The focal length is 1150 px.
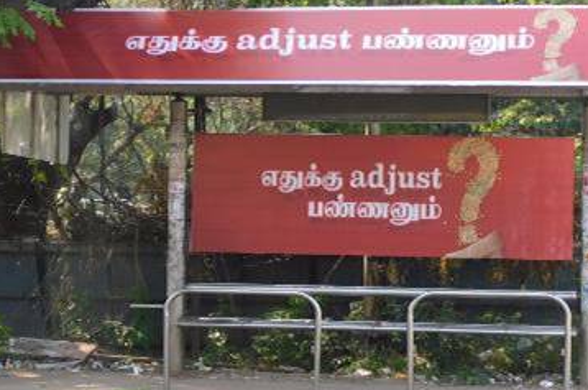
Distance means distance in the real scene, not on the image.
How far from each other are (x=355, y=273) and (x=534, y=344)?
6.73ft

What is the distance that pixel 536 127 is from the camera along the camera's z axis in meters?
17.1

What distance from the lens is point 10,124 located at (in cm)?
1099

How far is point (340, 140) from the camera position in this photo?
11310 millimetres

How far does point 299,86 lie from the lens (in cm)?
1026

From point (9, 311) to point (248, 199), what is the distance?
3423 millimetres

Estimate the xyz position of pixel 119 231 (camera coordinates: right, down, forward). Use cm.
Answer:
(-194, 41, 1286)

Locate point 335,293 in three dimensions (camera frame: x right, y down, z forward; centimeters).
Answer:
(39, 93, 1075)

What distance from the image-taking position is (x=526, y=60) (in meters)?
10.0

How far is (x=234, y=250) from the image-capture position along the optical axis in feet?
37.8

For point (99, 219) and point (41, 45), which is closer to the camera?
point (41, 45)

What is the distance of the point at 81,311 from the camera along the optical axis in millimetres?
12535

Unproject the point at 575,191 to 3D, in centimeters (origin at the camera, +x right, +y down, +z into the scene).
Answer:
(295, -3, 1198)

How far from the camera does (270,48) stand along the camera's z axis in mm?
10407

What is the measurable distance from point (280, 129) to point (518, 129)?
4105 millimetres

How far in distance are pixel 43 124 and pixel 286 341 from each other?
329 centimetres

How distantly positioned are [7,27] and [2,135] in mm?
1388

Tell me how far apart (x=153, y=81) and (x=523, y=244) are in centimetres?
382

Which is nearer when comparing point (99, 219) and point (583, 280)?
point (583, 280)

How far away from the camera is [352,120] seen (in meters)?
11.6
